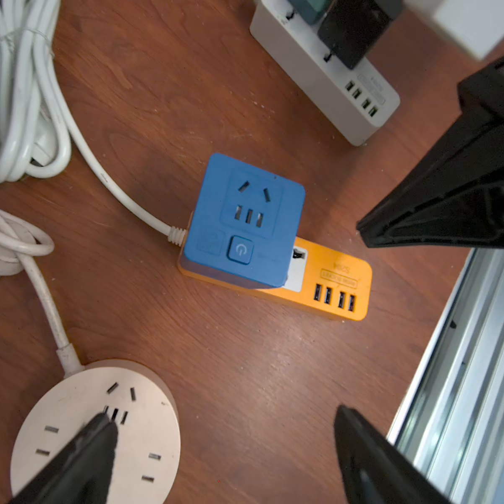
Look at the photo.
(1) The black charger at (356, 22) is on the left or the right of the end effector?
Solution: Right.
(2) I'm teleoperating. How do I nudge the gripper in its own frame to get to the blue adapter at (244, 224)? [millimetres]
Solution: Right 8mm, up 32mm, forward 86mm.
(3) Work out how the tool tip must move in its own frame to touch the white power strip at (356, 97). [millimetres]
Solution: Right 121mm, up 94mm, forward 240mm.
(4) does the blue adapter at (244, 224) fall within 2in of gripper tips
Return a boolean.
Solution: False
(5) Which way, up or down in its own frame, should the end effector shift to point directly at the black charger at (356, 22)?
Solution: Up.
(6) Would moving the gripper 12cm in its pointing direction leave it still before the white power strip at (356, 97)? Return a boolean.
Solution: True
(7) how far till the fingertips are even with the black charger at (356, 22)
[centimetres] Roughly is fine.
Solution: 23cm.
